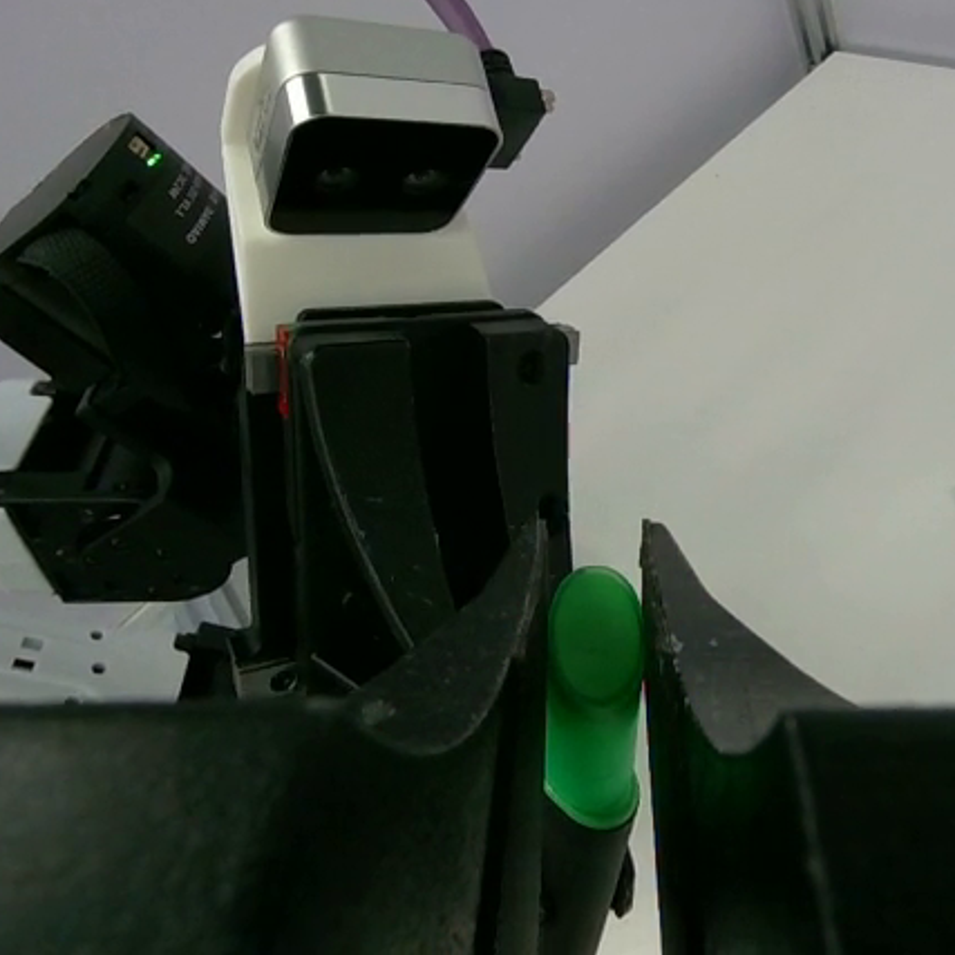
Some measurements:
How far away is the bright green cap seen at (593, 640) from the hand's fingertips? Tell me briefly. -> Close to 2.5 cm.
